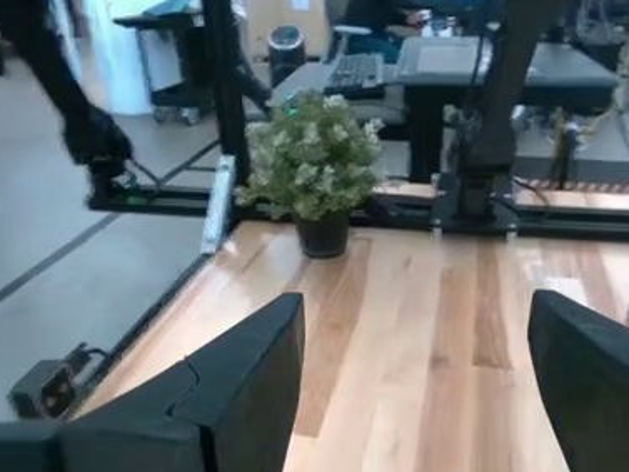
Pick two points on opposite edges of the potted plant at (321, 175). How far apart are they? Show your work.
True size ≈ 17.0 cm
Edges: (248, 141), (366, 196)
Size in pixels = √((366 - 248)² + (196 - 141)²) = 130 px
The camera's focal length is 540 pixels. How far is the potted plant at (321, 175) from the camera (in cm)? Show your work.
Distance = focal length · true size / size in pixels = 540 · 17.0 / 130 = 70.6 cm
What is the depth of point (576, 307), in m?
0.096
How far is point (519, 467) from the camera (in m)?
0.440
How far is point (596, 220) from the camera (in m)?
0.811
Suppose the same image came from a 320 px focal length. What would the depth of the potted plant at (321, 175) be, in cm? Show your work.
Distance = focal length · true size / size in pixels = 320 · 17.0 / 130 = 41.8 cm
